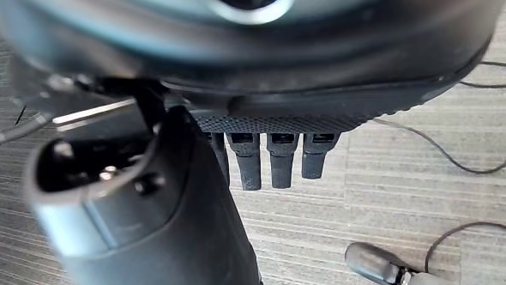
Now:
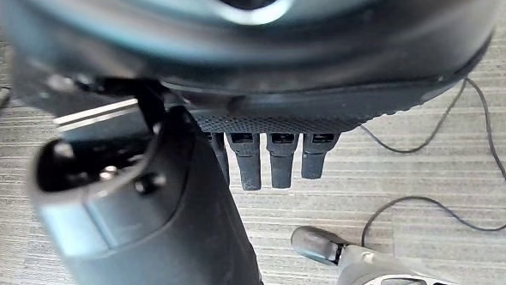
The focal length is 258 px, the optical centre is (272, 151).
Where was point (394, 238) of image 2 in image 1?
[461, 265]
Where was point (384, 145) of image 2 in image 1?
[456, 163]
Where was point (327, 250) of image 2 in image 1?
[386, 271]
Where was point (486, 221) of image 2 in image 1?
out of view
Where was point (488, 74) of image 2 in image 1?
out of view
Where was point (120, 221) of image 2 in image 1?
moved
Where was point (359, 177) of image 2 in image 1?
[424, 196]
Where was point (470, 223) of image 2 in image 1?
out of view
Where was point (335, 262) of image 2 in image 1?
out of view
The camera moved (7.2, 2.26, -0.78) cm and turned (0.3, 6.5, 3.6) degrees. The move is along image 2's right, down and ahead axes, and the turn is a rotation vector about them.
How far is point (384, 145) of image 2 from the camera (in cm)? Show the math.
Match in image 1: (456, 163)
Lens distortion: small
Corrected for the turn = (456, 163) rotated by (-0.3, -6.5, -3.6) degrees = (415, 154)
Parallax in x = 415 − 384 = 31 px
Pixels from centre = 415 − 272 = 143 px
Depth = (focal length × move right − pixels from centre × move ahead) ÷ parallax = (258 × 7.2 − 143 × (-0.78)) ÷ 31 = (1857.6 − (-111.54)) ÷ 31 = 1969.14 ÷ 31 = 63.5 cm
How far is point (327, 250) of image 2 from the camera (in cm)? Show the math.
Match in image 1: (386, 271)
Lens distortion: small
Corrected for the turn = (386, 271) rotated by (-0.3, -6.5, -3.6) degrees = (360, 261)
Parallax in x = 360 − 327 = 33 px
Pixels from centre = 360 − 272 = 88 px
Depth = (focal length × move right − pixels from centre × move ahead) ÷ parallax = (258 × 7.2 − 88 × (-0.78)) ÷ 33 = (1857.6 − (-68.64)) ÷ 33 = 1926.24 ÷ 33 = 58.4 cm
